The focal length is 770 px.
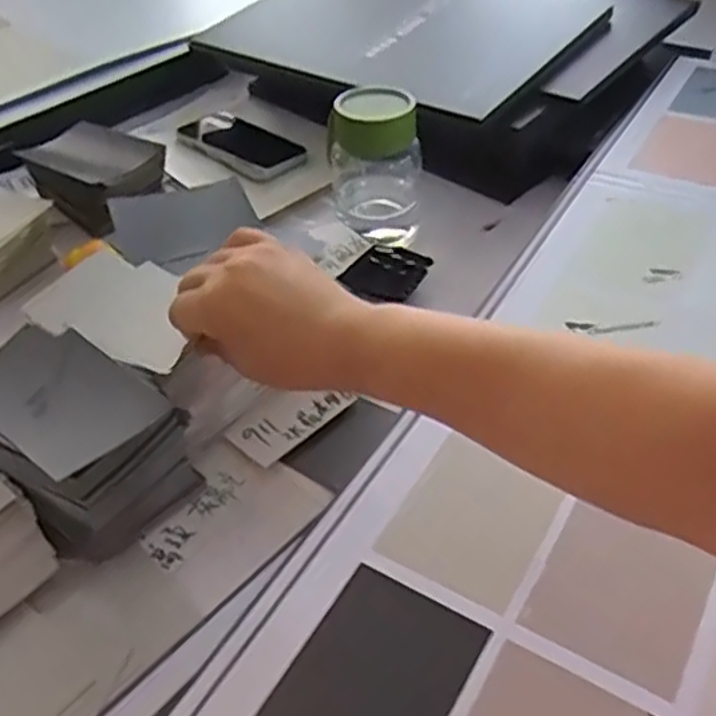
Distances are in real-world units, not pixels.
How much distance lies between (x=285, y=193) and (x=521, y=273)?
25.3 cm

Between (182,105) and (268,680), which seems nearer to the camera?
(268,680)

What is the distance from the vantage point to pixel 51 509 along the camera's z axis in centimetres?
45.6

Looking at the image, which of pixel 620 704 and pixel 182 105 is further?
pixel 182 105

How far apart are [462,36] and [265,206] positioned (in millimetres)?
579

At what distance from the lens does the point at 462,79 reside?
4.136 feet

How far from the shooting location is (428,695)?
1.214ft

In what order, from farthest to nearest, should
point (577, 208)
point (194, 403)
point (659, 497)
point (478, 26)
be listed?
point (478, 26) → point (577, 208) → point (194, 403) → point (659, 497)

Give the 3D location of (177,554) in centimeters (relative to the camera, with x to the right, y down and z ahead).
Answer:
(-11.1, 12.1, 47.5)

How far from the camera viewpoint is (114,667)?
42.0 cm

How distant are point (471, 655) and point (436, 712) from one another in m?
0.034

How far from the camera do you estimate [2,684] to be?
16.33 inches

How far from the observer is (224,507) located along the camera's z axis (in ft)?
1.632

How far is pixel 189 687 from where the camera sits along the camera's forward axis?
384 millimetres

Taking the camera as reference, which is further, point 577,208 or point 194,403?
point 577,208

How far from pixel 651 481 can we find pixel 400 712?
0.522ft

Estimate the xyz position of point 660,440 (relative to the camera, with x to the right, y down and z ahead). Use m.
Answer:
(0.130, 0.036, 0.333)

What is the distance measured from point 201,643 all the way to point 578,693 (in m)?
0.191

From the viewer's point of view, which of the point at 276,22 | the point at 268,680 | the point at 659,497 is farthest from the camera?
the point at 276,22

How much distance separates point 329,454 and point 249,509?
0.066 m

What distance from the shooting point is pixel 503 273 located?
710 mm

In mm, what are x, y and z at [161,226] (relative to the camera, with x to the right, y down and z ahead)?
(-159, -106, 624)

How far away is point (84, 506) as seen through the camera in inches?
17.41
